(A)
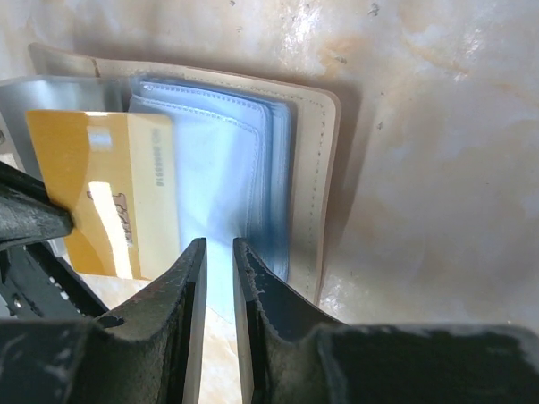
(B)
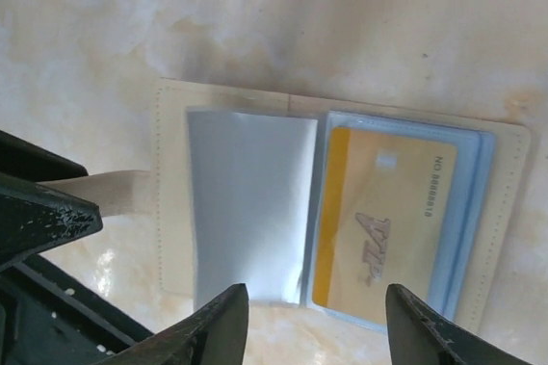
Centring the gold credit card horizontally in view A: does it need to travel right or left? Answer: right
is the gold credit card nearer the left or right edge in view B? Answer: right
